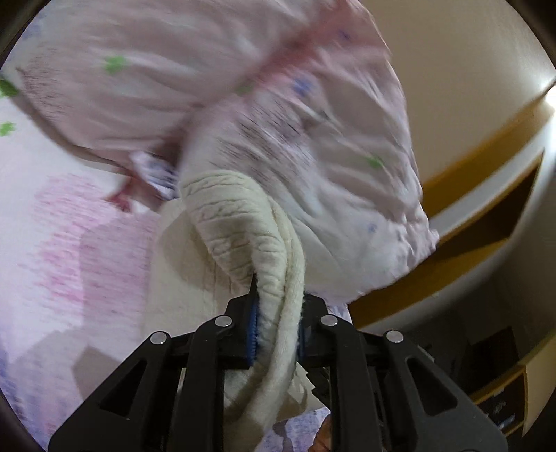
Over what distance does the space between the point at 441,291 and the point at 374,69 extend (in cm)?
180.3

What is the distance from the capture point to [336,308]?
58.7 centimetres

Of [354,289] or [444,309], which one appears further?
[444,309]

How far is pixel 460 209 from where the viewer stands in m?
0.54

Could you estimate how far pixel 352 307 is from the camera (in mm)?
1694

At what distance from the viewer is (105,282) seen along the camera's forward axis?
14.2 centimetres

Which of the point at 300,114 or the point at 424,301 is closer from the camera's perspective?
the point at 300,114

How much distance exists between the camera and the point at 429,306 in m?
1.51

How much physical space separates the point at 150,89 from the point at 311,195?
0.730 ft

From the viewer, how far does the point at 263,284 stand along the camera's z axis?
9.9 cm

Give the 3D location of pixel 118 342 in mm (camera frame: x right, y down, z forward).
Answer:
(-135, 100, 124)

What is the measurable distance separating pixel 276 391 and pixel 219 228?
0.294ft

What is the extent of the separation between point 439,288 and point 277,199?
1.70 m

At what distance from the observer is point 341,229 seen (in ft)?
0.97

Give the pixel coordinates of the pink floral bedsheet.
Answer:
(68,244)

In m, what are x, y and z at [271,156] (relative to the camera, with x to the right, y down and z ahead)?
(-0.006, -0.075, 0.225)

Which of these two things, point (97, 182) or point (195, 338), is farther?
point (97, 182)

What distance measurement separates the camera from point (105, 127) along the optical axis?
15.2cm
